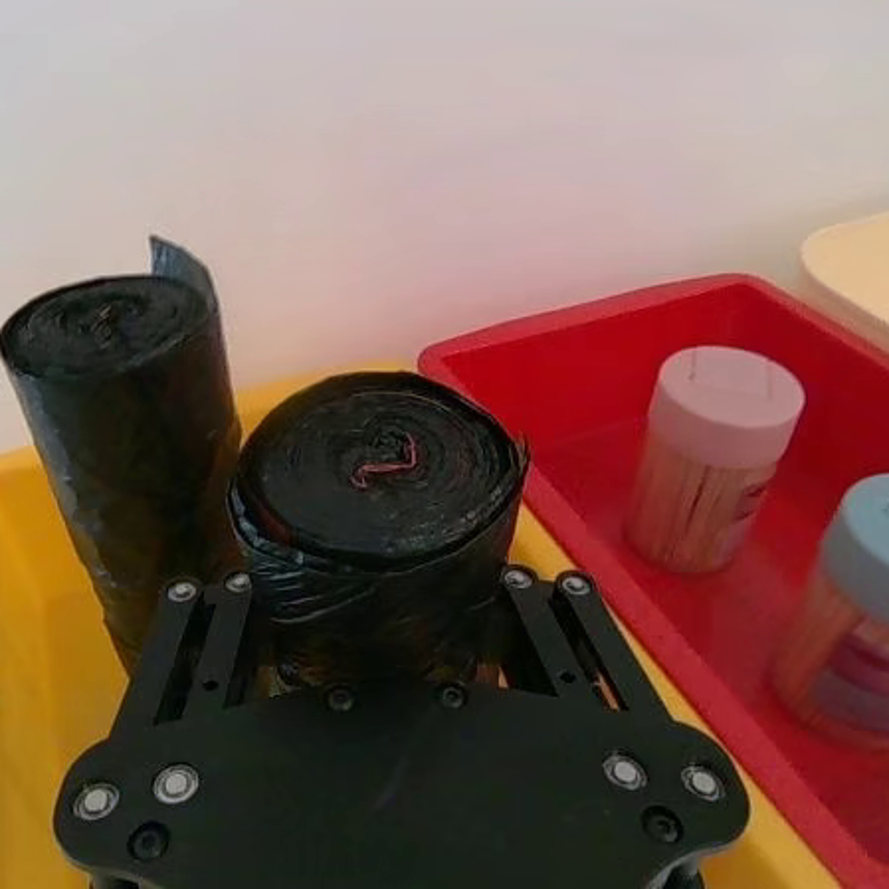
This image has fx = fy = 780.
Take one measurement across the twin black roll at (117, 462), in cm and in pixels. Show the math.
Real span ≈ 5.0 cm
Edges: (52, 487), (239, 416)
Span in pixels = √((239 − 52)² + (487 − 416)²) = 200 px
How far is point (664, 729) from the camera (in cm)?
11.4
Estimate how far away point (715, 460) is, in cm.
30.5
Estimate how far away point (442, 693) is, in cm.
12.0
